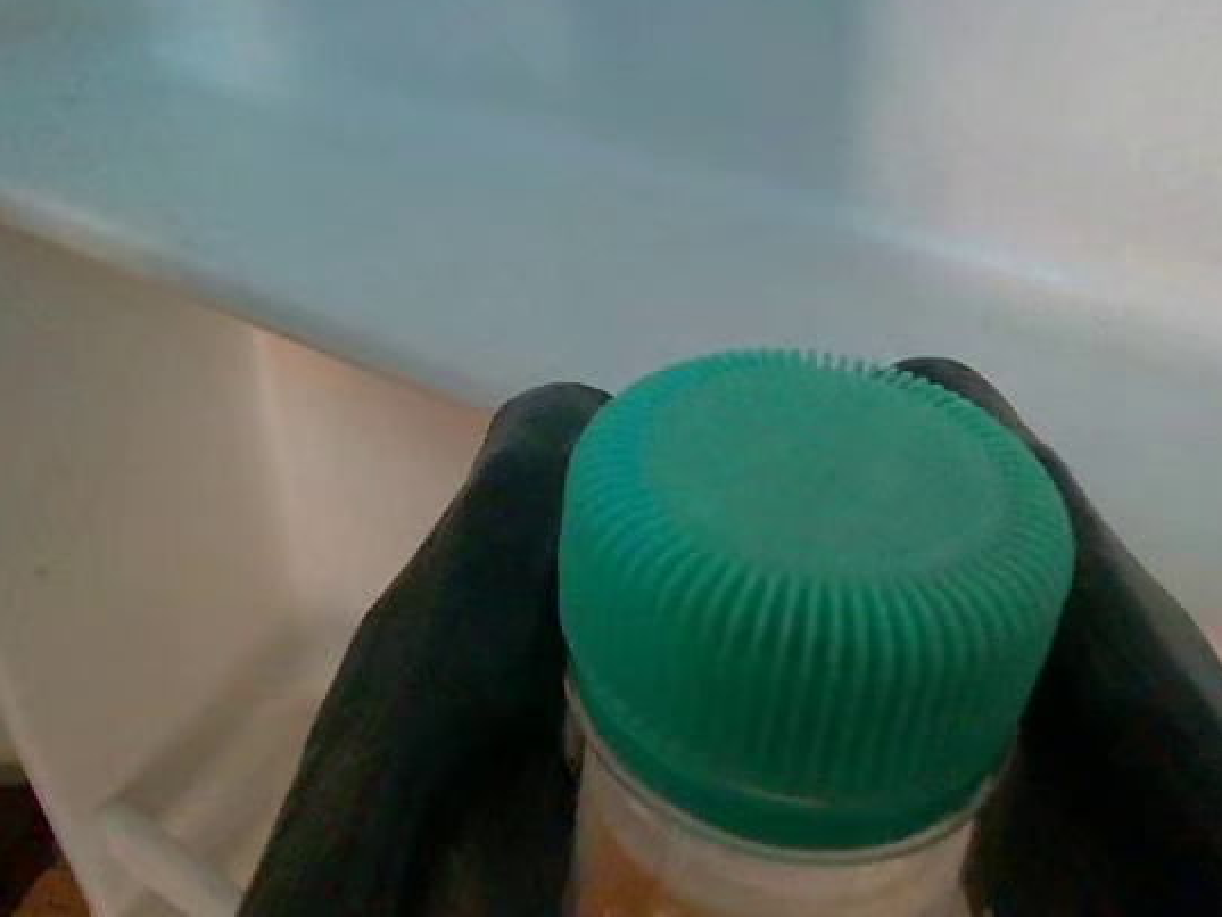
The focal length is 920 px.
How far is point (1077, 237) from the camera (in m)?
0.133
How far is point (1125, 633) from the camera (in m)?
0.060
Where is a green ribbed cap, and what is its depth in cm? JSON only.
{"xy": [854, 483], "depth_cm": 6.3}
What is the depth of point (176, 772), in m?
0.293
